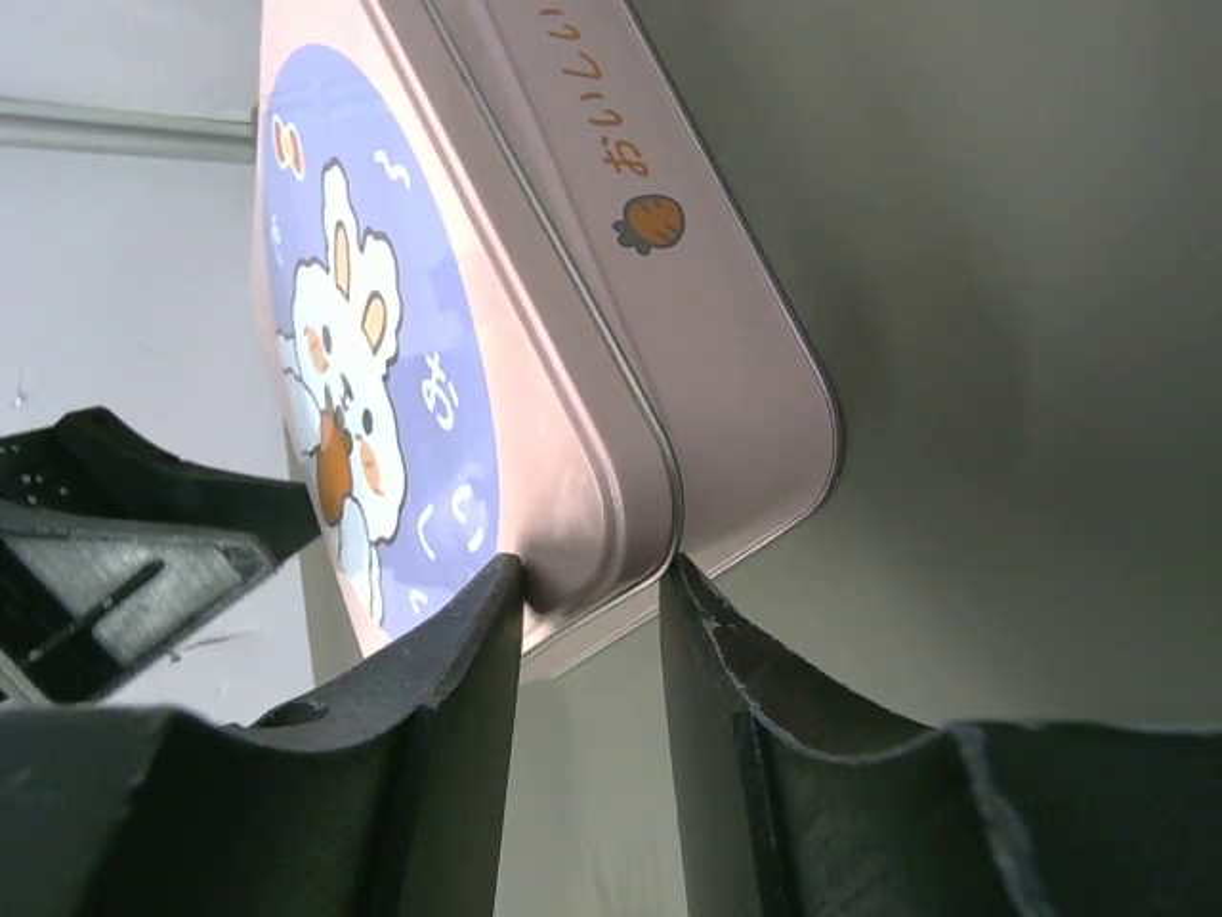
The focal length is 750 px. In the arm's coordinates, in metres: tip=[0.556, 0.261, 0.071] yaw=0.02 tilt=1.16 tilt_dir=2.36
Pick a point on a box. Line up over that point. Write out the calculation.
Box: pixel (554, 249)
Going straight down, the gripper lands at: (761, 536)
Gap right in the picture: about -0.001 m
Gap up in the picture: about 0.061 m
Picture right, in the arm's axes = (cos(yaw), sin(yaw)) = (cos(0.02), sin(0.02)) = (1.000, 0.020)
Picture up, in the arm's axes = (-sin(yaw), cos(yaw)) = (-0.020, 1.000)
Move = gap right * picture right + gap up * picture up = -0.001 * (1.000, 0.020) + 0.061 * (-0.020, 1.000) = (-0.002, 0.061) m
Target = tip + move = (0.556, 0.261) + (-0.002, 0.061) = (0.554, 0.322) m
Distance to move = sqrt((-0.002)^2 + 0.061^2) = 0.061 m
Lined up before moving (within 0.02 m)? 0.061 >= 0.02, so no
